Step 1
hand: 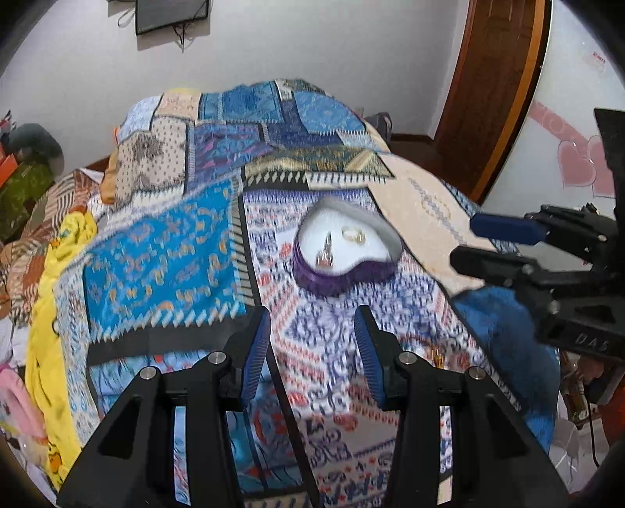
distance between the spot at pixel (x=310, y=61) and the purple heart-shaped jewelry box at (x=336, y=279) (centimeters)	153.4
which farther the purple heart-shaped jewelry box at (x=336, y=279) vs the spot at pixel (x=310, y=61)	spot at pixel (x=310, y=61)
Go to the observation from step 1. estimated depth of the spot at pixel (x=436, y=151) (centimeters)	186.6
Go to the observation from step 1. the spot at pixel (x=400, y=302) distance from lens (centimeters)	20.3
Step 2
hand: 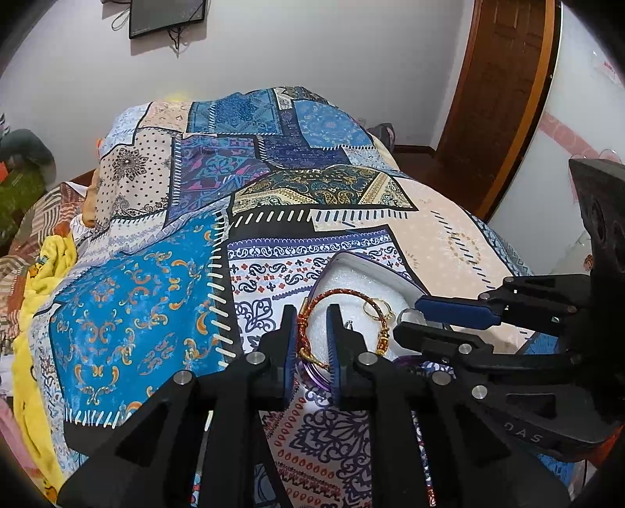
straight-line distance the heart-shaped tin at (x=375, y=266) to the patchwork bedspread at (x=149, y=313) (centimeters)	18.7
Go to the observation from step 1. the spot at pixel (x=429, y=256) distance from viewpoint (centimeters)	25.3
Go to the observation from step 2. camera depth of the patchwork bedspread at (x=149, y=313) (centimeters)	16.0
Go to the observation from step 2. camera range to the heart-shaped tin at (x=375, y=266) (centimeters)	17.5
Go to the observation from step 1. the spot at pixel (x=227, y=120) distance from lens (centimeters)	57.2
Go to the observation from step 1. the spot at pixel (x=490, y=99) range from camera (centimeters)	112.5
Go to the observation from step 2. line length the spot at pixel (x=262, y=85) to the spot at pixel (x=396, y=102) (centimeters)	100.5
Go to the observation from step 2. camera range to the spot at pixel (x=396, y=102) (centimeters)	148.0
